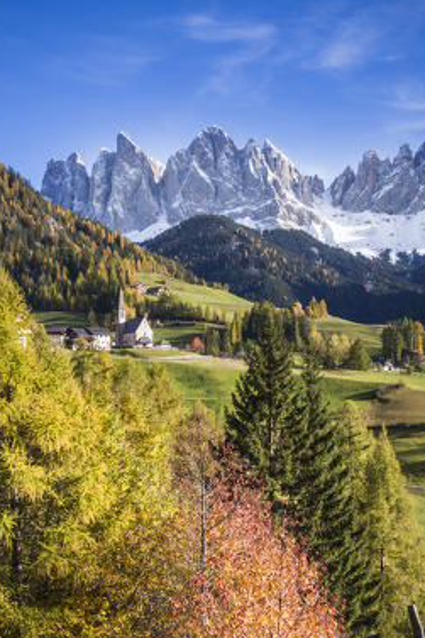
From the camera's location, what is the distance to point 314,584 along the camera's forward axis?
22886 millimetres

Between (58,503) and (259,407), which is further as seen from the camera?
(259,407)

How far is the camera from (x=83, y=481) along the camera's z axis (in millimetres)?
12720

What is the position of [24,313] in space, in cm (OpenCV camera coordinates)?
(-576, -4, 1499)

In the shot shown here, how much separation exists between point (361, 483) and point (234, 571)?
21.7m

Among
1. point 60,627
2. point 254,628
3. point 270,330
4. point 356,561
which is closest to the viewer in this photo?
point 60,627

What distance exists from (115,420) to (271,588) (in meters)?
8.75

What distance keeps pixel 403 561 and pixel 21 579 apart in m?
29.5

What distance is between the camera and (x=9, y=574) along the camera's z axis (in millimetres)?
12098

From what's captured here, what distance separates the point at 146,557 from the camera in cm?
1468

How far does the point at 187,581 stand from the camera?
14620mm

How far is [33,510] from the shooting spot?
41.8ft

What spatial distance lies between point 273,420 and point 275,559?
12.4m

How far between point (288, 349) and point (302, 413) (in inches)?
169

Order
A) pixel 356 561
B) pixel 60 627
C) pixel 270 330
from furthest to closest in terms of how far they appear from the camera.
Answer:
1. pixel 270 330
2. pixel 356 561
3. pixel 60 627

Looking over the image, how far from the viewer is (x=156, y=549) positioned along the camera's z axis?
15.1 m

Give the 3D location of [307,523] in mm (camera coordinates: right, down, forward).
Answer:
(5560, 12094, 26659)

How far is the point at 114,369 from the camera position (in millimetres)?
53185

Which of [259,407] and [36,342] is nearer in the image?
[36,342]

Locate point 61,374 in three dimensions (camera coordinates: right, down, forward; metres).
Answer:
(-4.48, 1.75, 14.26)

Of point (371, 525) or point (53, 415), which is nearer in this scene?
point (53, 415)

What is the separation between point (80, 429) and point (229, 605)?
7782 mm

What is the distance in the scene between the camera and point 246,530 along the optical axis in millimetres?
20335
